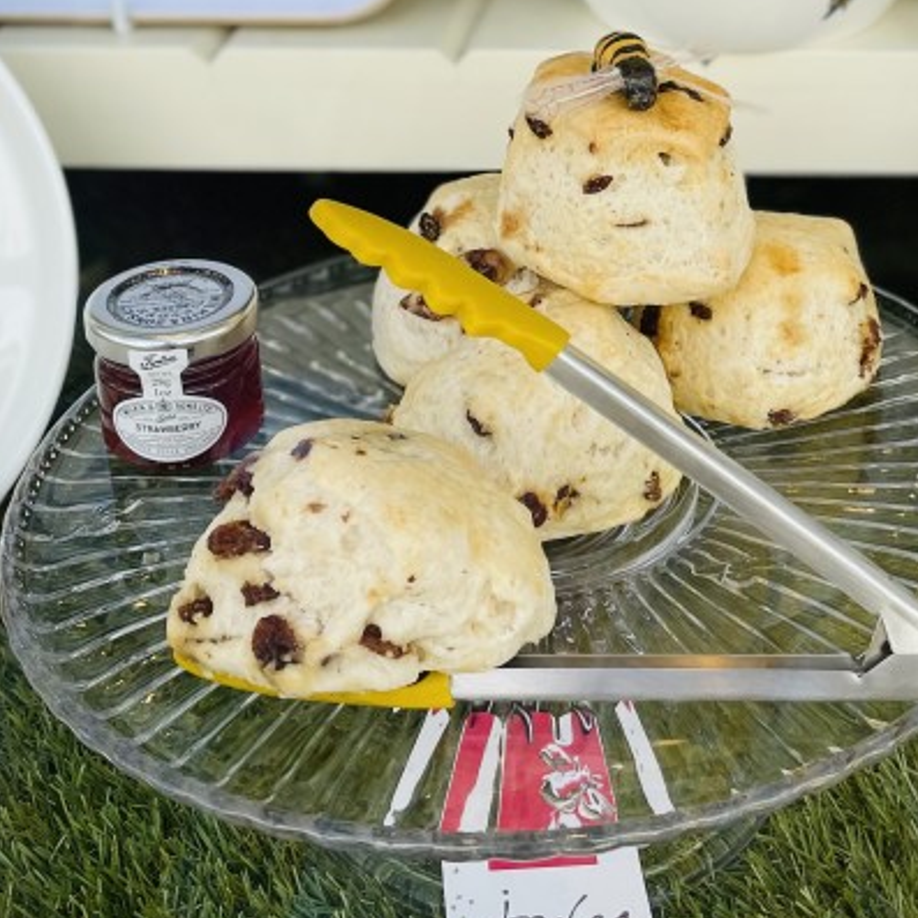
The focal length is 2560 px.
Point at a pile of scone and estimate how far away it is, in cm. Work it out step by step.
Location: (465, 405)
Edge pixels: (218, 676), (743, 179)
Apparent size = sqrt((743 - 218)^2 + (676 - 179)^2) = 723 px
Real size: about 19.4 cm
Depth = focal length * real size / apparent size = 2560 * 19.4 / 723 = 68.7 cm
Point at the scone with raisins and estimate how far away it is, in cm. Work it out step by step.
Location: (359, 567)
Edge pixels: (179, 586), (539, 549)
Apparent size = sqrt((539 - 179)^2 + (586 - 549)^2) = 362 px
Real size: about 8.7 cm
Depth = focal length * real size / apparent size = 2560 * 8.7 / 362 = 61.5 cm
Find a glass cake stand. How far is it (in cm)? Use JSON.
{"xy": [618, 593], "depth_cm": 67.8}
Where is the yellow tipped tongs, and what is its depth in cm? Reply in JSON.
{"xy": [674, 442], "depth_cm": 61.5}
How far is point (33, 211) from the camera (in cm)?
82.3
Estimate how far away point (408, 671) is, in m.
0.618
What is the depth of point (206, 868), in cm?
69.3
